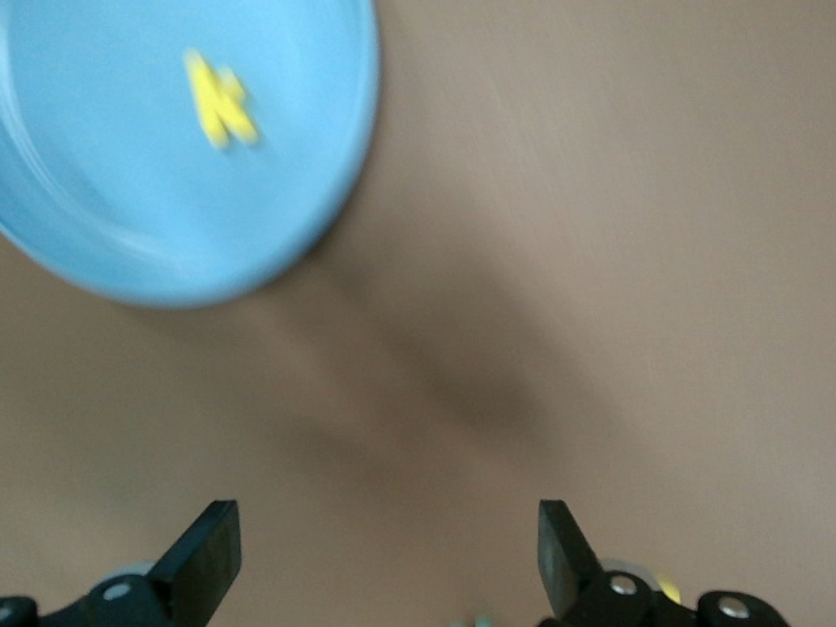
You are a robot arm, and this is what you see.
| hand-cam up/down offset from the tool axis to the blue plate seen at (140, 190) (metres; use signs: + is up) | +0.115 |
| the blue plate left/right of gripper | left |
| fingers to the blue plate forward along the gripper's pointing direction (metres) | 0.073 |
